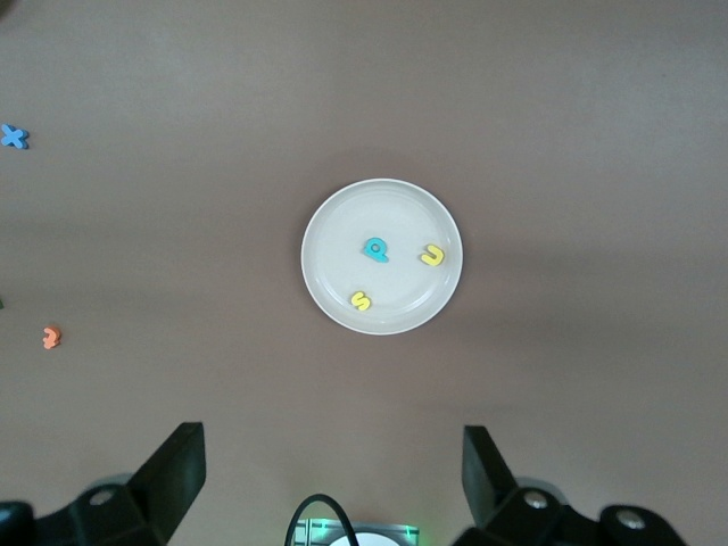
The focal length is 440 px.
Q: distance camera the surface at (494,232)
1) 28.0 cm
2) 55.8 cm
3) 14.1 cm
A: 2
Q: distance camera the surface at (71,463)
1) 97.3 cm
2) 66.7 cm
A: 2
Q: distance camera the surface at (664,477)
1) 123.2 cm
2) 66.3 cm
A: 2
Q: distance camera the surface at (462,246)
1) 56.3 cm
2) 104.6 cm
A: 1
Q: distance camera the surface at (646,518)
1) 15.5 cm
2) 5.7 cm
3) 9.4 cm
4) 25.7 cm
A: 3
